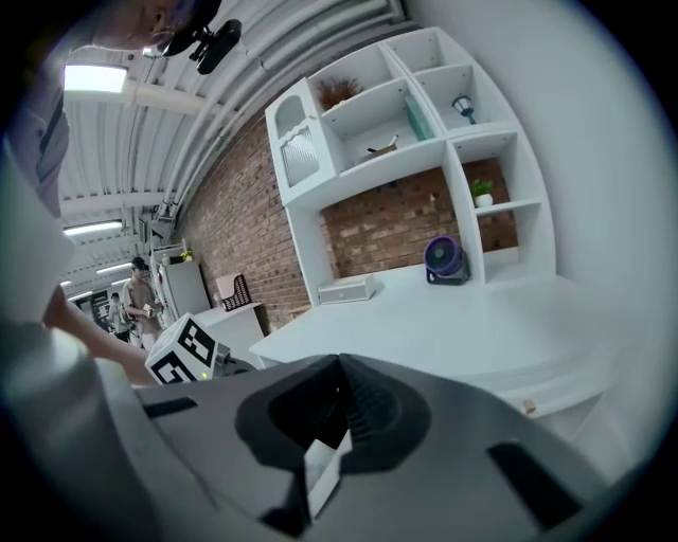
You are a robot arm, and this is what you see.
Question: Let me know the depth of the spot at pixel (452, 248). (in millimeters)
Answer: 525

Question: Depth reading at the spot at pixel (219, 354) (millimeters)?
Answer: 171

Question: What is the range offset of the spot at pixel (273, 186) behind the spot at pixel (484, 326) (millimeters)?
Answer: 845

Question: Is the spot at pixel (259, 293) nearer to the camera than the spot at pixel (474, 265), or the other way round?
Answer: spot at pixel (474, 265)

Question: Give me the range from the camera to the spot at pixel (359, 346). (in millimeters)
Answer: 357

